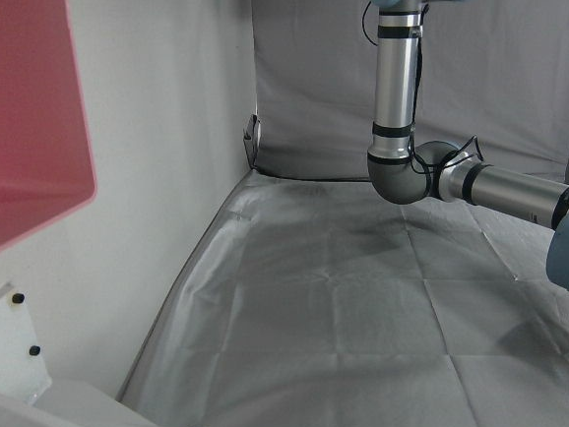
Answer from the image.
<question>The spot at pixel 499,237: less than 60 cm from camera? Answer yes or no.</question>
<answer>no</answer>
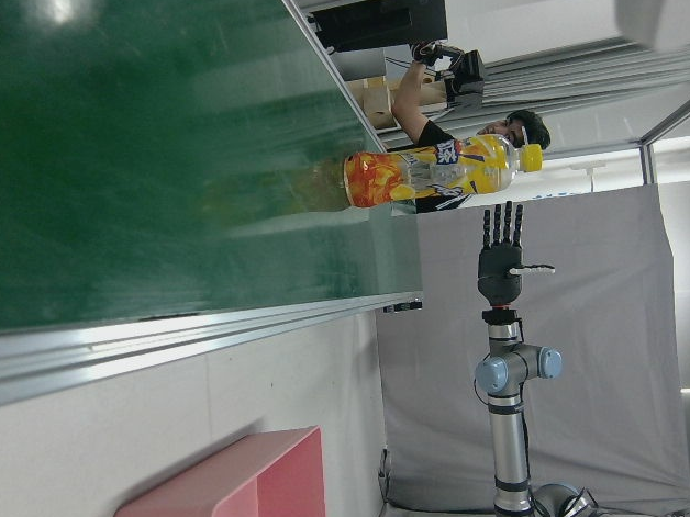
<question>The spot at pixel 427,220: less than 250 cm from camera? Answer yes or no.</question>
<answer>yes</answer>
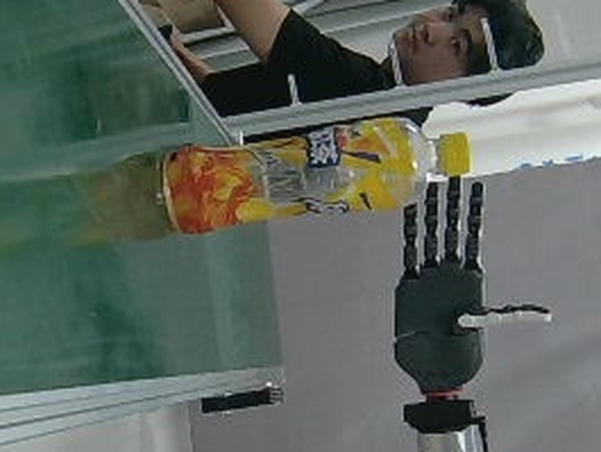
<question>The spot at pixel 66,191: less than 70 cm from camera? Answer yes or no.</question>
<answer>yes</answer>
